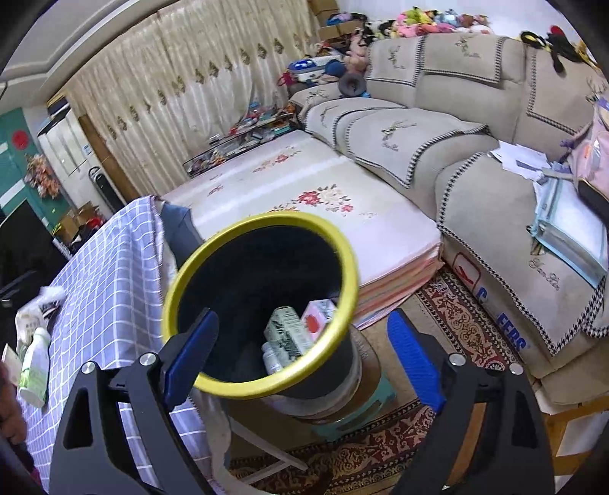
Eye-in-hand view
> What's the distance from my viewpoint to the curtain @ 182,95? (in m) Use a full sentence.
The camera's distance to the curtain @ 182,95 comes out to 1.945 meters.
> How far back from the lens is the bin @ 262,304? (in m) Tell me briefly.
The depth of the bin @ 262,304 is 0.384 meters.
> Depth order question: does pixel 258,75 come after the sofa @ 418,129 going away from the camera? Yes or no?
Yes.
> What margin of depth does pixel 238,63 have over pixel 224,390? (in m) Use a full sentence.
The offset in depth of pixel 238,63 relative to pixel 224,390 is 1.738 meters.
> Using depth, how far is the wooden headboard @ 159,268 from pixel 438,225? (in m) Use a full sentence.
I can't answer that: there isn't a wooden headboard in the photo.
